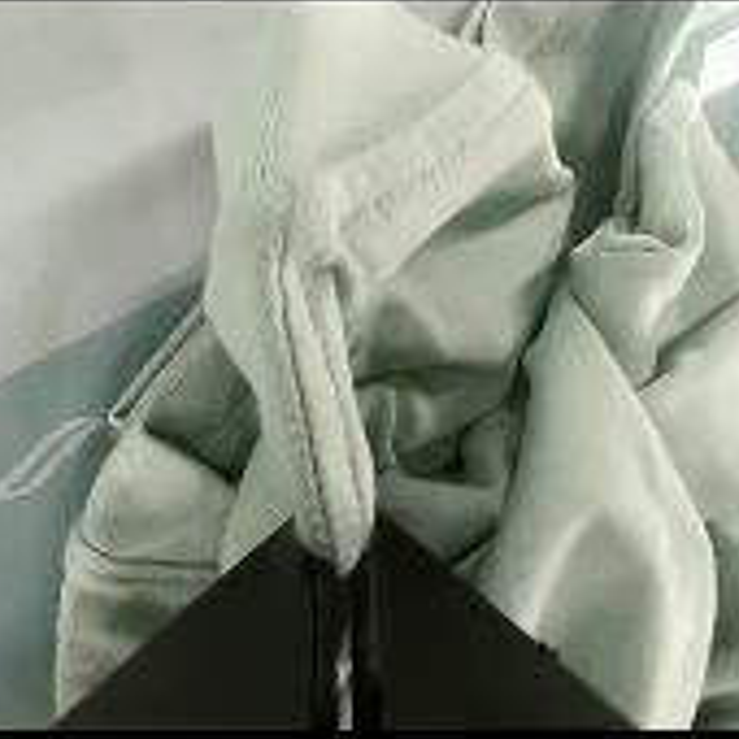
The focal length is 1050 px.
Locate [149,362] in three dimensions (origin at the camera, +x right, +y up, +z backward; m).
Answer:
(-0.042, 0.001, -0.198)

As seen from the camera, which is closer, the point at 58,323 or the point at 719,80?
the point at 58,323

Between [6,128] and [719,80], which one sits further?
[719,80]

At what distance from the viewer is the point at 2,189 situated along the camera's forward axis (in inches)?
6.50

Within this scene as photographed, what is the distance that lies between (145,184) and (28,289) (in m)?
0.028

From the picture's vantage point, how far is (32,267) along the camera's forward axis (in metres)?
0.174

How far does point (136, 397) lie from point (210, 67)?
0.062 m

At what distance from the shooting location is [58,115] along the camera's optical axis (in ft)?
0.549

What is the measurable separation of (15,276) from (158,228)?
2.8cm

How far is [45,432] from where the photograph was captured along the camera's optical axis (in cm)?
18.7

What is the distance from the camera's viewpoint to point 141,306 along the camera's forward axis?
0.193 metres

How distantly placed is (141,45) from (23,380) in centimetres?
6.0

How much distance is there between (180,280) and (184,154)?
24mm

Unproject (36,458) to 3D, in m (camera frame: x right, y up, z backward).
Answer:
(-0.060, -0.016, -0.188)

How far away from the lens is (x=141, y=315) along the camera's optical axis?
0.634 ft

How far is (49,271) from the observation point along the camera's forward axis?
0.579 feet

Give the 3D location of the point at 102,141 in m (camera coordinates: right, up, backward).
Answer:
(-0.045, 0.038, -0.175)

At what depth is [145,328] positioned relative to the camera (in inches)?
7.67

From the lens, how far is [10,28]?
15.7 centimetres

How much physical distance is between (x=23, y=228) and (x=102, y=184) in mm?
16
